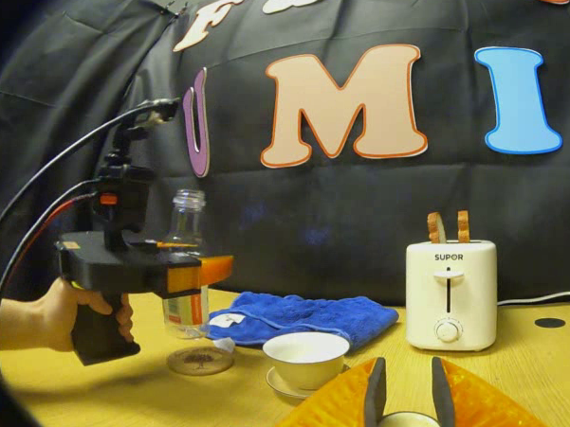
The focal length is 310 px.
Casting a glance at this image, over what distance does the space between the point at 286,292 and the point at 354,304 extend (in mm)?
275

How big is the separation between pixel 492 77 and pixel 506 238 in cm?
40.5

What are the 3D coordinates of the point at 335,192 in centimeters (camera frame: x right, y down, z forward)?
(10.8, -5.1, 65.0)

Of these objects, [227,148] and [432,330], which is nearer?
[432,330]

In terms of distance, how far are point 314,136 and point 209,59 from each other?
1.871ft

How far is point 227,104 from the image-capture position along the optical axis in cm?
79.9

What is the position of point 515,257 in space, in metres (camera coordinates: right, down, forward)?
(0.440, 0.097, 0.453)

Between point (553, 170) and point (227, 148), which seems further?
point (227, 148)

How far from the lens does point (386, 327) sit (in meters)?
0.447

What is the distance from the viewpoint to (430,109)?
0.544 meters

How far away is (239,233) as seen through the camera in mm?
790

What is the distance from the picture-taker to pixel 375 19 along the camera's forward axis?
2.029ft

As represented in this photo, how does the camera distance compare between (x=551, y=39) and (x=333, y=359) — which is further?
(x=551, y=39)

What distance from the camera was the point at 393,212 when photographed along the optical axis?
59.0 cm

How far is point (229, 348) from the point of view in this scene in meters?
0.411

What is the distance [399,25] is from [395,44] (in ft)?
0.257

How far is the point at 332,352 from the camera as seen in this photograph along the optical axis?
27.3cm

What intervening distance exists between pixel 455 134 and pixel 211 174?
62.3 cm

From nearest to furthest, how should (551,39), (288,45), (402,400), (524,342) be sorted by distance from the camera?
(402,400), (524,342), (551,39), (288,45)

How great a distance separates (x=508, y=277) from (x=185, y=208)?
23.24 inches

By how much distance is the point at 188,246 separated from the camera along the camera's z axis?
0.351 metres

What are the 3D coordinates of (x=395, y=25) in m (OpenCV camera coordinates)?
(0.209, -0.545, 0.590)

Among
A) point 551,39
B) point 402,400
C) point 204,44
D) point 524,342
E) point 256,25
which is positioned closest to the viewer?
point 402,400
